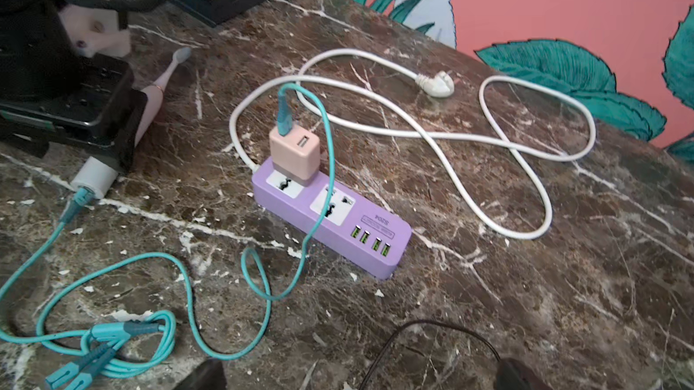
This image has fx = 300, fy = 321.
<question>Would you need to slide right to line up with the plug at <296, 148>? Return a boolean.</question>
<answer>false</answer>
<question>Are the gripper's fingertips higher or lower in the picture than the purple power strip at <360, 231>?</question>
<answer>lower</answer>
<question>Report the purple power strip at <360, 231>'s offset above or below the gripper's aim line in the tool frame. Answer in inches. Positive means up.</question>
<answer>-2.2</answer>
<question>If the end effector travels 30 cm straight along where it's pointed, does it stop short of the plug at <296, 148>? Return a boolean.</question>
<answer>false</answer>
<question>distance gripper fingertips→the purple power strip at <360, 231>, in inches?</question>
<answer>7.2</answer>
